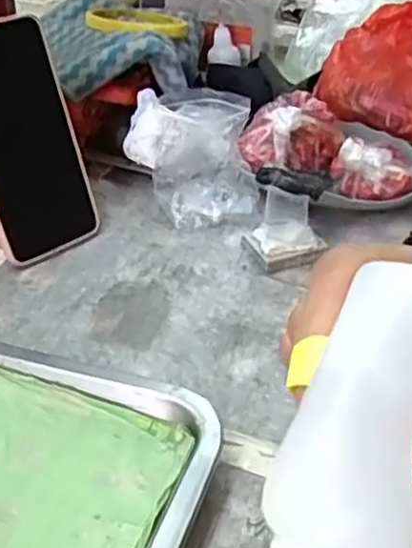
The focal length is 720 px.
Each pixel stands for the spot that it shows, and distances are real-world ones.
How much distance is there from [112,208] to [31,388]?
211 millimetres

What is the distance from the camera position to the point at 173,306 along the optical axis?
468 mm

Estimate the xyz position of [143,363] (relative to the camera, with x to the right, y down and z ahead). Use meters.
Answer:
(-0.037, 0.052, 0.423)

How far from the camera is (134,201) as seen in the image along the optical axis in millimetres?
572

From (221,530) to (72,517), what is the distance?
7.0cm

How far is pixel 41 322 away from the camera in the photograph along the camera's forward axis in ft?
1.493

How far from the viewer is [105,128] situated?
610mm

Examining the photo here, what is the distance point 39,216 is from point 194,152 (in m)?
0.143

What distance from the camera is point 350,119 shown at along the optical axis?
24.29 inches

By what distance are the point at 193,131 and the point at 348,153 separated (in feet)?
0.394

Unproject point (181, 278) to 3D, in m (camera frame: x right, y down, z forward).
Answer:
(-0.017, 0.003, 0.491)

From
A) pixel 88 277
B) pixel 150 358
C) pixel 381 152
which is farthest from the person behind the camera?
pixel 381 152

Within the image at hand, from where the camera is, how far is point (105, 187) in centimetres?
59.8

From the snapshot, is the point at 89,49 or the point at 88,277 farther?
the point at 89,49

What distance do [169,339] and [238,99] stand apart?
22.5cm

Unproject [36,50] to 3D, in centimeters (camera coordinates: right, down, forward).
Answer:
(-11.9, -15.7, 49.6)

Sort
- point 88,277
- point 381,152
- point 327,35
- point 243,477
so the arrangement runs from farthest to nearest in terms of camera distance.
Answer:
point 327,35 → point 381,152 → point 88,277 → point 243,477

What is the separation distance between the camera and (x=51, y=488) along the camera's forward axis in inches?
13.79

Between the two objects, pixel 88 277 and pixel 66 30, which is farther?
pixel 66 30

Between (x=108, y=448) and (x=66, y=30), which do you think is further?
(x=66, y=30)

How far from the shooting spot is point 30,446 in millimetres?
372

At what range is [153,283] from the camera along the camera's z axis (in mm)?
489

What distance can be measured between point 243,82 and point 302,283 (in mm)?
244
